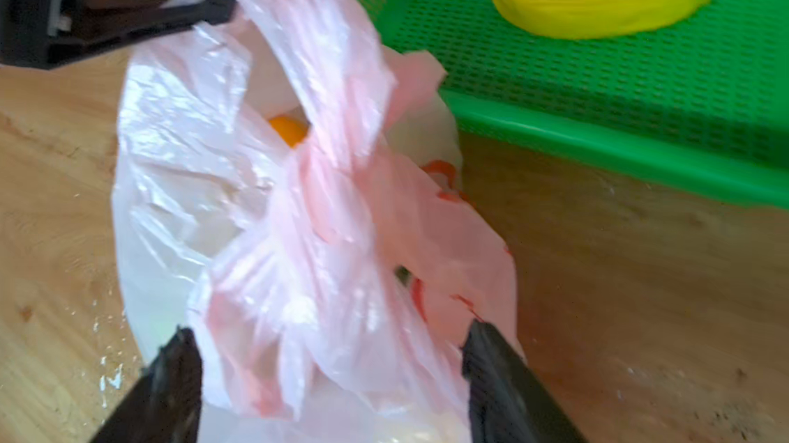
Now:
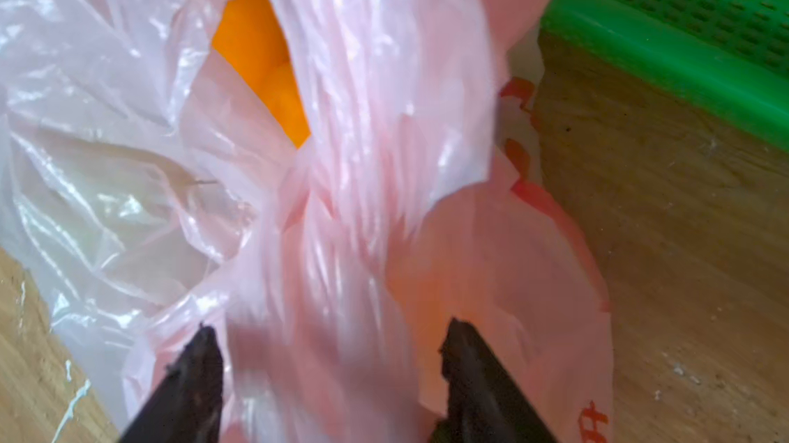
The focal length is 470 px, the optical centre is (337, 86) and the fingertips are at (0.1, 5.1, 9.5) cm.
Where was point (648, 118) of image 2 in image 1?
[563, 182]
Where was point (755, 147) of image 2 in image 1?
[640, 186]
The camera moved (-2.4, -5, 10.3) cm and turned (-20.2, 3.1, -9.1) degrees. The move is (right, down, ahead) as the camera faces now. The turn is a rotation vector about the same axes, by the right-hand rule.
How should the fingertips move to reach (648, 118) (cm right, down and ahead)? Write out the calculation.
Same point in image 1: (563, 182)
Lens distortion: small
Corrected for the turn = (563, 182) rotated by (20.2, -3.1, 9.1) degrees = (524, 46)
Shift in x = 524 - 648 = -124 px
Pixels from centre = 524 - 337 = 187 px
Depth = (focal length × move right - pixels from centre × move ahead) / shift = (470 × (-2.4) - 187 × 10.3) / (-124) = (-1128 - 1926.1) / (-124) = -3054.1 / (-124) = 24.6 cm
Right of the camera = (x - centre x) × depth / focal length = (648 - 337) × 24.6 / 470 = 16.3 cm
Down from the camera = (y - centre y) × depth / focal length = (118 - 86) × 24.6 / 470 = 1.7 cm
Offset = (right, down, depth) - fingertips = (16.3, 1.7, 24.6) - (0.1, 5.1, 9.5) = (16.2, -3.4, 15.1) cm
Between the fingers? no
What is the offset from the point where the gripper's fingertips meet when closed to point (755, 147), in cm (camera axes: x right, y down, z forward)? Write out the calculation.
Same point in image 1: (640, 186)
Lens distortion: small
Corrected for the turn = (640, 186) rotated by (20.2, -3.1, 9.1) degrees = (592, 61)
Shift in x = 592 - 755 = -163 px
Pixels from centre = 592 - 337 = 255 px
Depth = (focal length × move right - pixels from centre × move ahead) / shift = (470 × (-2.4) - 255 × 10.3) / (-163) = (-1128 - 2626.5) / (-163) = -3754.5 / (-163) = 23.0 cm
Right of the camera ≈ 20.6 cm
Down from the camera ≈ 2.8 cm
Offset = (right, down, depth) - fingertips = (20.6, 2.8, 23.0) - (0.1, 5.1, 9.5) = (20.5, -2.3, 13.5) cm
Between the fingers? no
